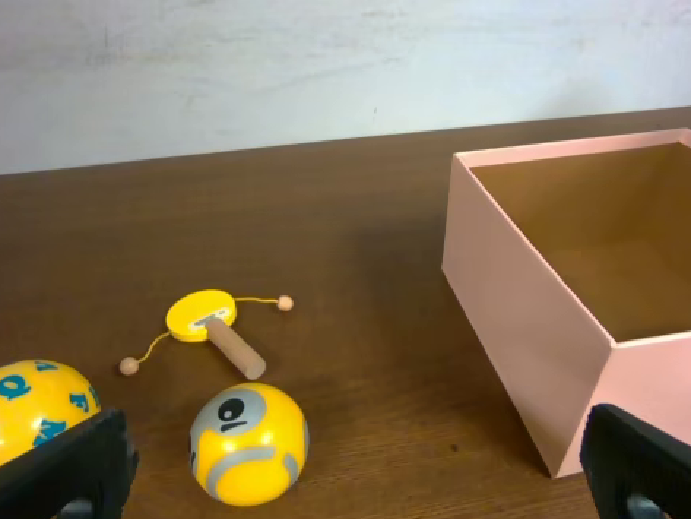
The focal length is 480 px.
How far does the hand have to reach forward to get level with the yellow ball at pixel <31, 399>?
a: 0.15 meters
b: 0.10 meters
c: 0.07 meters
b
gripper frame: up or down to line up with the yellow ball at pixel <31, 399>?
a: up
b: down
b
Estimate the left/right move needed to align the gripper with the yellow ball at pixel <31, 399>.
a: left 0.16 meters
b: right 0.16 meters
a
